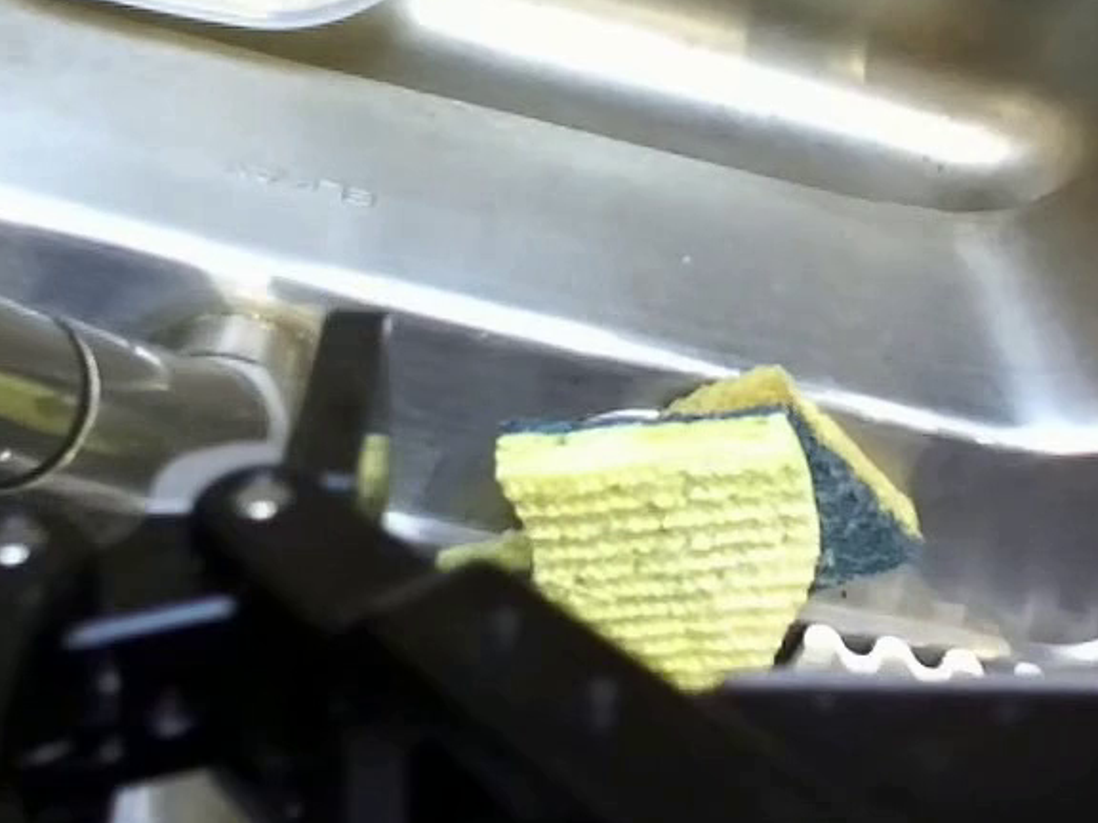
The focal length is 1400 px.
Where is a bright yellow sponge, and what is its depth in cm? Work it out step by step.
Pixel: (668, 505)
Edges: (535, 565), (818, 541)
Size in pixels = sqrt((818 - 535)^2 + (565 - 541)^2) = 284 px
Physical size ≈ 6.5 cm
Depth = focal length * physical size / size in pixels = 1400 * 6.5 / 284 = 32.0 cm
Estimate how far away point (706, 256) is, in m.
0.381
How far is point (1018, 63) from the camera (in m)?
0.418
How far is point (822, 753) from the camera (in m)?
0.084
